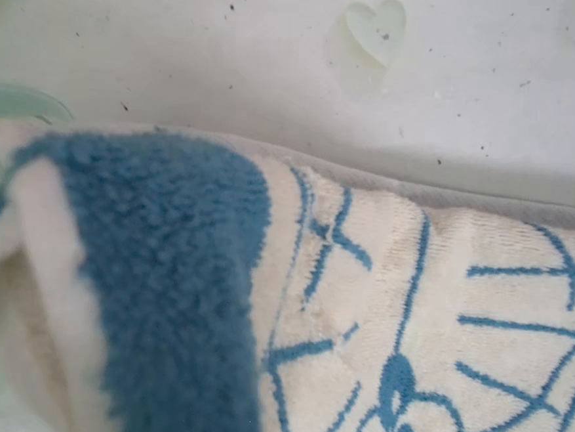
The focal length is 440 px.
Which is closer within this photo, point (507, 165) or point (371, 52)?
point (371, 52)

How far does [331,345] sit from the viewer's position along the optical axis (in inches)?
8.13

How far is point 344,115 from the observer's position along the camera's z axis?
0.23m

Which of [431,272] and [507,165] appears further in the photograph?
[507,165]

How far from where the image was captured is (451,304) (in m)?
0.23

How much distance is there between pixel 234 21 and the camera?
0.22 m

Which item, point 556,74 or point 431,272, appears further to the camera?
point 556,74

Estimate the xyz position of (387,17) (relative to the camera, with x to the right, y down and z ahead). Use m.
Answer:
(0.049, -0.097, 0.244)

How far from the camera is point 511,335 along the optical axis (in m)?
0.24

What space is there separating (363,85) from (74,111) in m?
0.14

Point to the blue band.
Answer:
[184, 372]

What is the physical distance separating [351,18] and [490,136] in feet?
0.31

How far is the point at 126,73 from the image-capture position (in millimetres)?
199

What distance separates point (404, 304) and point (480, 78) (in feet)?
0.41

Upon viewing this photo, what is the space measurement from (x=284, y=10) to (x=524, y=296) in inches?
6.77

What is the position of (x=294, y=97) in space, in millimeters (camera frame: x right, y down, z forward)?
(1, -56, 225)

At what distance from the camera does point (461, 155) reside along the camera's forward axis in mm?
253

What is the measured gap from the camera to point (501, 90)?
0.864 feet
